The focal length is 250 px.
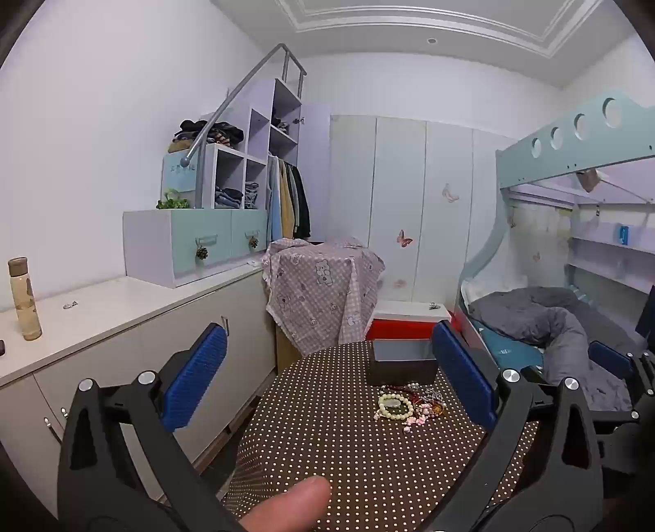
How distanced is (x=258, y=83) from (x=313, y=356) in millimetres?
1620

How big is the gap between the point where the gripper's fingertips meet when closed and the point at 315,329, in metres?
1.209

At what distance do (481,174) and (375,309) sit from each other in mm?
1317

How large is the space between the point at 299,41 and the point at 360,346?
8.368 ft

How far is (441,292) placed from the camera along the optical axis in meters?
1.827

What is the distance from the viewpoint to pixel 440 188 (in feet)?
5.662

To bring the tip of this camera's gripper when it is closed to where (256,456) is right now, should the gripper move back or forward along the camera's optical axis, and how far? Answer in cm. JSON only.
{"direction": "forward", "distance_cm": 14.0}

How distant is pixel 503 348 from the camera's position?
1.011 metres

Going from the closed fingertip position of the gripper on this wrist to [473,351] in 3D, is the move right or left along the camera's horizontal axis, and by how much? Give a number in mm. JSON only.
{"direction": "right", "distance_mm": 54}

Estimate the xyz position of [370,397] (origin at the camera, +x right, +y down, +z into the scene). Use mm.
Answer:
(80, 279, 427)

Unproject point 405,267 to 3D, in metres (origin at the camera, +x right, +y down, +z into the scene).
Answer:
(0.586, 0.112, 1.872)

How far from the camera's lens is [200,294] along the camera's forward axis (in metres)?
0.809

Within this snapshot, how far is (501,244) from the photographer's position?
1651 millimetres

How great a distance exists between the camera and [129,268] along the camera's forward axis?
2.833 ft

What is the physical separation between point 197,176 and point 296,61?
4.544ft

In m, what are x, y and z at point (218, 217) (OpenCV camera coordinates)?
(-0.473, -0.153, 1.007)

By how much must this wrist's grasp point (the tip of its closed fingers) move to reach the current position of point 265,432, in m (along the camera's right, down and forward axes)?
(-0.102, 0.253, 0.190)

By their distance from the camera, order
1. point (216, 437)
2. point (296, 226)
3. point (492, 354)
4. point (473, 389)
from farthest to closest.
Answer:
point (296, 226) > point (492, 354) > point (216, 437) > point (473, 389)

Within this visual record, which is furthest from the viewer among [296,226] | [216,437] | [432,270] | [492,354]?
[432,270]

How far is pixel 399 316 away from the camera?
1.639m

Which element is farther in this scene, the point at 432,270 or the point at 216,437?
the point at 432,270

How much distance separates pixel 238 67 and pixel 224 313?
1.695m

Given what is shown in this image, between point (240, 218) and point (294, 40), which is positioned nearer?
point (240, 218)

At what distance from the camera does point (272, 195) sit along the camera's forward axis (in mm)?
1444

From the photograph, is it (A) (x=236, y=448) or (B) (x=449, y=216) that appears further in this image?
(B) (x=449, y=216)

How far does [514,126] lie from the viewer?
4.869 feet

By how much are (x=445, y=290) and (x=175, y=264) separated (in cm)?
180.3
